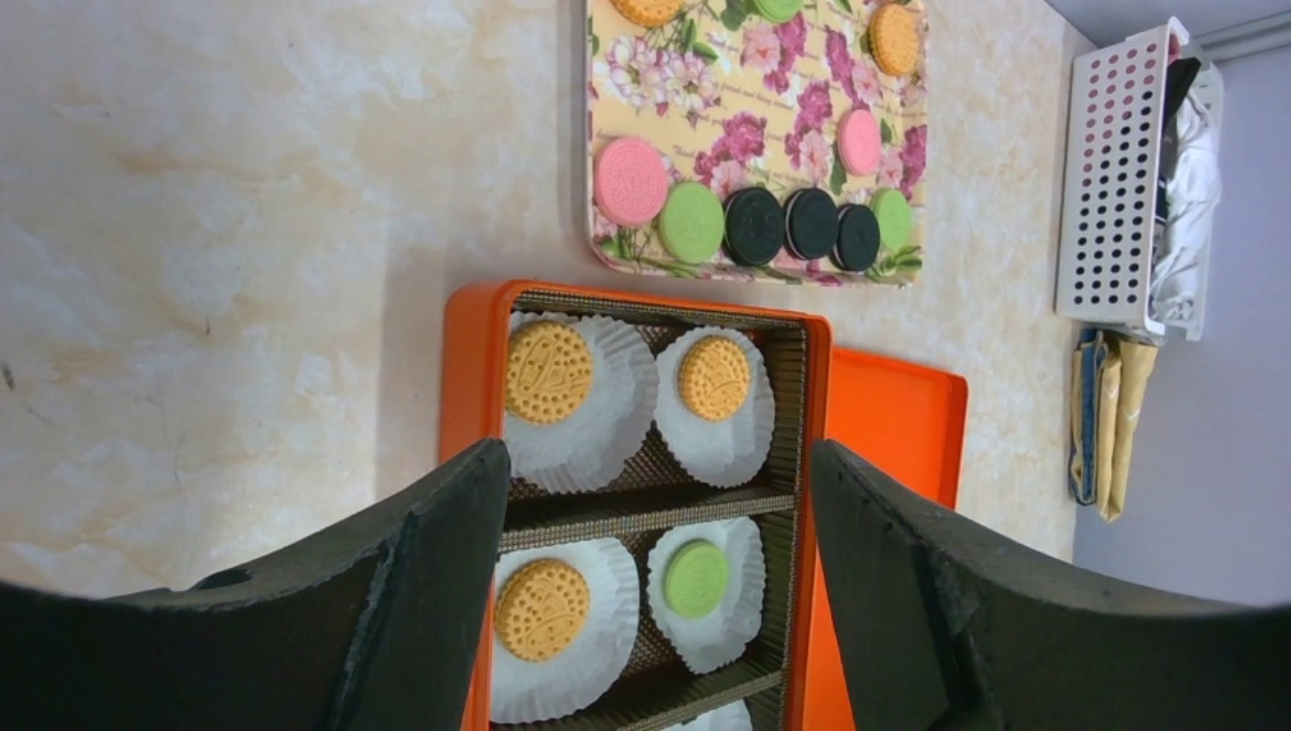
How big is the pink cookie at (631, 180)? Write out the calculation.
Actual span ≈ 4.5 cm
Endpoints: (631, 137), (631, 226)
Span in the image = 226 - 137 = 89 px
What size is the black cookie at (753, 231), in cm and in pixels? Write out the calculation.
Actual span ≈ 4.5 cm
Endpoints: (753, 188), (753, 265)
Span in the image = 265 - 188 = 77 px
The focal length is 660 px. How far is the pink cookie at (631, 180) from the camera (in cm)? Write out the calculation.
Distance from the camera = focal length · actual span / span in the image = 660 · 4.5 / 89 = 33.4 cm
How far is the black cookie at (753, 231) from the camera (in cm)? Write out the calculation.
Distance from the camera = focal length · actual span / span in the image = 660 · 4.5 / 77 = 38.6 cm
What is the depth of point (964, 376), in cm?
58.2
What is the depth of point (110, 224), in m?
0.223
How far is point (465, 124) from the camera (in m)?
0.296
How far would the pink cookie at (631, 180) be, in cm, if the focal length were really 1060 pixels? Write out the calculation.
Distance from the camera = focal length · actual span / span in the image = 1060 · 4.5 / 89 = 53.6 cm
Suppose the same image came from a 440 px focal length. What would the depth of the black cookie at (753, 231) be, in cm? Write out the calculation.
Distance from the camera = focal length · actual span / span in the image = 440 · 4.5 / 77 = 25.7 cm
